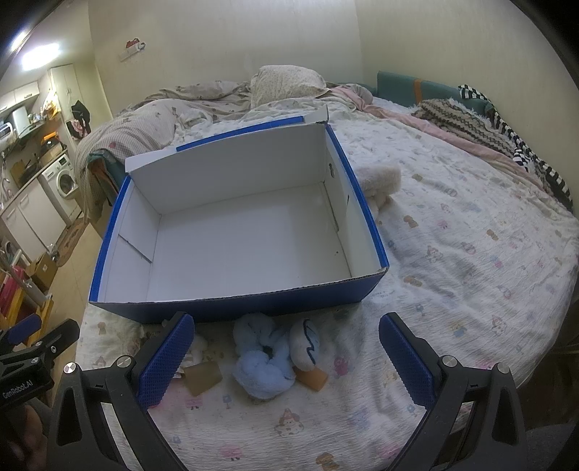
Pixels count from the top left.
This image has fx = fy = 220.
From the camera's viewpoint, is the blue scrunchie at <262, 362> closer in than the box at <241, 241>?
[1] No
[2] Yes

2

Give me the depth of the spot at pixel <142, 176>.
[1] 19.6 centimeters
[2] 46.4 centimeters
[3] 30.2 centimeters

3

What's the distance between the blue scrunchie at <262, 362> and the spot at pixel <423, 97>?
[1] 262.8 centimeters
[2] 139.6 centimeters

2

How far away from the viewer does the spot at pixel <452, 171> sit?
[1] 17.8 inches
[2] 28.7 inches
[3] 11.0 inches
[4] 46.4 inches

1

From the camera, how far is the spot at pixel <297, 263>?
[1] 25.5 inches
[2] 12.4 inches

2

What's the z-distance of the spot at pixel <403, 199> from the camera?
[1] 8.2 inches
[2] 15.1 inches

2

